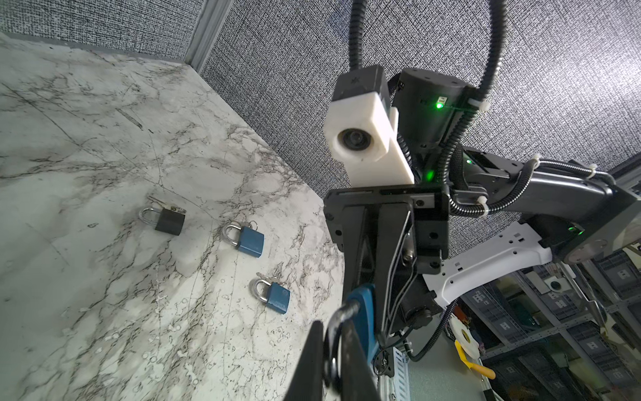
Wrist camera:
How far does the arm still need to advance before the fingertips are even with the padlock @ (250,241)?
To be level with the padlock @ (250,241), the gripper must still advance 0.25 m.
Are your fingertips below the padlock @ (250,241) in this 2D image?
Yes.
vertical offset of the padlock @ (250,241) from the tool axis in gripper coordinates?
The up/down move of the end effector in its own frame that lines it up with the padlock @ (250,241) is 0.13 m down.
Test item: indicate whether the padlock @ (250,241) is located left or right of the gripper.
Relative to the end effector, the padlock @ (250,241) falls on the left.
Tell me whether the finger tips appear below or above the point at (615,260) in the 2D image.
The finger tips appear below the point at (615,260) in the 2D image.
